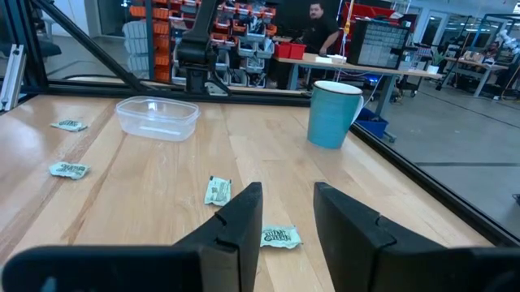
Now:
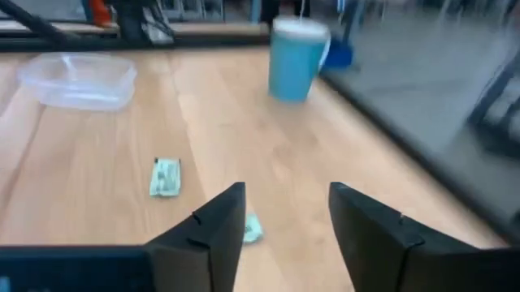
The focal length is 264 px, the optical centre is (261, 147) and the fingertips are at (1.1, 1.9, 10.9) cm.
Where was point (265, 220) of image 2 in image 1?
[302, 232]
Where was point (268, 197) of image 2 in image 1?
[306, 216]
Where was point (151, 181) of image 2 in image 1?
[206, 193]
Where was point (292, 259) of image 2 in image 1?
[323, 267]
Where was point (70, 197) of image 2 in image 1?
[141, 198]
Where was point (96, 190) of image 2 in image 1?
[161, 195]
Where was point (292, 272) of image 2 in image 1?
[326, 277]
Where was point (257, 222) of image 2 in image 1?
[297, 234]
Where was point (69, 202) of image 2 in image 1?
[140, 201]
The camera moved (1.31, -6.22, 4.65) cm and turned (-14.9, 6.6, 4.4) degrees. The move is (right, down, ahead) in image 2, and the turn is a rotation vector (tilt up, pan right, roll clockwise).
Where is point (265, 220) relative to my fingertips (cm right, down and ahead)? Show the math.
Match in image 1: (302, 232)
Lens distortion: small
Without the rotation = (302, 232) rotated by (14.9, -6.6, -4.4) degrees = (273, 158)
Disparity in y = 158 - 220 = -62 px
Pixels from centre = 158 - 147 = 11 px
Depth = (focal length · move down - pixels from centre · move ahead) / disparity = (264 · (-6.22) - 11 · 4.65) / (-62) = (-1642.08 - 51.15) / (-62) = -1693.23 / (-62) = 27.3 cm
Right of the camera = (x - centre x) · depth / focal length = (265 - 261) · 27.3 / 264 = 0.4 cm
Down from the camera = (y - centre y) · depth / focal length = (220 - 147) · 27.3 / 264 = 7.5 cm
Offset = (right, down, depth) - fingertips = (0.4, 7.5, 27.3) - (1.1, 1.9, 10.9) = (-0.7, 5.6, 16.4) cm
Would closing now pinch that exact spot? no
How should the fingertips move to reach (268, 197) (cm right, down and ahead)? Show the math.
Match in image 1: (306, 216)
Lens distortion: small
Without the rotation = (306, 216) rotated by (14.9, -6.6, -4.4) degrees = (276, 143)
Disparity in y = 143 - 197 = -54 px
Pixels from centre = 143 - 147 = -4 px
Depth = (focal length · move down - pixels from centre · move ahead) / disparity = (264 · (-6.22) - (-4) · 4.65) / (-54) = (-1642.08 - (-18.6)) / (-54) = -1623.48 / (-54) = 30.1 cm
Right of the camera = (x - centre x) · depth / focal length = (268 - 261) · 30.1 / 264 = 0.8 cm
Down from the camera = (y - centre y) · depth / focal length = (197 - 147) · 30.1 / 264 = 5.7 cm
Offset = (right, down, depth) - fingertips = (0.8, 5.7, 30.1) - (1.1, 1.9, 10.9) = (-0.3, 3.8, 19.2) cm
Would closing now pinch that exact spot? no
